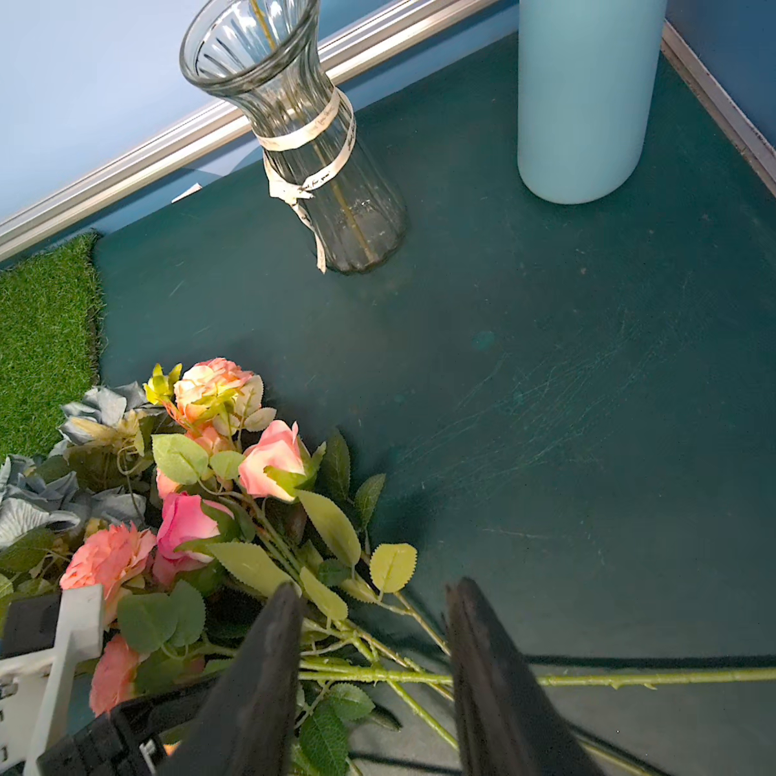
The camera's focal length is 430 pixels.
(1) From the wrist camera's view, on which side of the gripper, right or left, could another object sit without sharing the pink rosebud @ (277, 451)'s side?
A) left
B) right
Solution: B)
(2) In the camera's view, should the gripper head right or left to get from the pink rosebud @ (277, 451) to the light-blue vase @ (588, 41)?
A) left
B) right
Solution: B)
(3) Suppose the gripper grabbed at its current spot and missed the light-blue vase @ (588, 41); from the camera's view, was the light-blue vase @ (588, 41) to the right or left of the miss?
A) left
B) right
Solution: B)
